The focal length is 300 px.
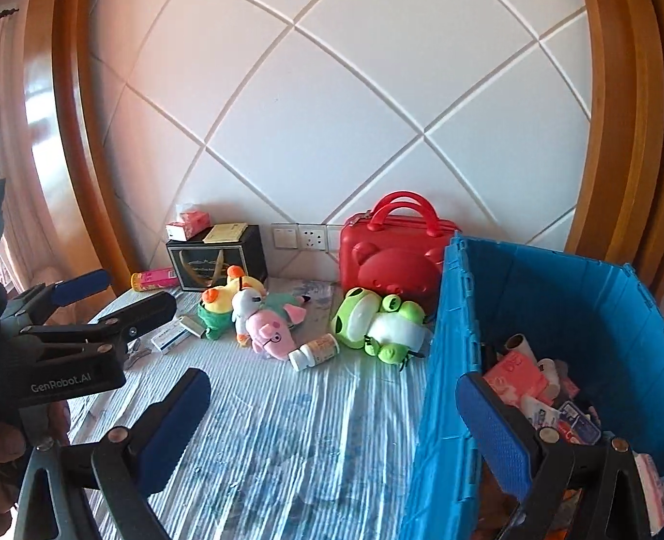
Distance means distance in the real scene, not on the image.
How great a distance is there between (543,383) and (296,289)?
701 millimetres

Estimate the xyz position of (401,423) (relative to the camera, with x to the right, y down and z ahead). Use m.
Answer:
(0.133, 0.290, 0.501)

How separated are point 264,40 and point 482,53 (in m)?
0.526

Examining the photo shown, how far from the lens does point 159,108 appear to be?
707mm

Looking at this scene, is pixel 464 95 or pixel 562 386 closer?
pixel 562 386

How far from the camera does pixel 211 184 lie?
2.706 ft

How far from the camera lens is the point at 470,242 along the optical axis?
18.90 inches

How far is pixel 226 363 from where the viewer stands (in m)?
0.649

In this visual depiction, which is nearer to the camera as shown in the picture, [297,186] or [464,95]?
[464,95]

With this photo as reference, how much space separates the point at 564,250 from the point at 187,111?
1.130 m

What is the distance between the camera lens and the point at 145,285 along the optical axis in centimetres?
88.9

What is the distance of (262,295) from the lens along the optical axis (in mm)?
726

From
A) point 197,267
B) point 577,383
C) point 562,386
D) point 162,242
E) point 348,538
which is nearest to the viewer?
point 348,538

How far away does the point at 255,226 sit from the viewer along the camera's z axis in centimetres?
85.5

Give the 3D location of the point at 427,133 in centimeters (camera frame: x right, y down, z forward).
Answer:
(22.9, -33.0, 63.8)

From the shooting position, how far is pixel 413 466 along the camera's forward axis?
1.358 ft

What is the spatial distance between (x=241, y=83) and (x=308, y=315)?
0.651 m

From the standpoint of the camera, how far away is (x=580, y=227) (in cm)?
54.8

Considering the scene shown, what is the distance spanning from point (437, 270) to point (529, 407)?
14.98 inches

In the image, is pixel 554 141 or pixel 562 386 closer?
pixel 562 386

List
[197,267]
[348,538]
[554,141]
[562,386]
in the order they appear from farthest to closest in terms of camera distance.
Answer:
[197,267]
[554,141]
[562,386]
[348,538]

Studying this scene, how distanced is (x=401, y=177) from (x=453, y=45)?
0.375 metres

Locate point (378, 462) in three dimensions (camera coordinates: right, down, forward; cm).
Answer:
(8.3, 33.6, 43.7)
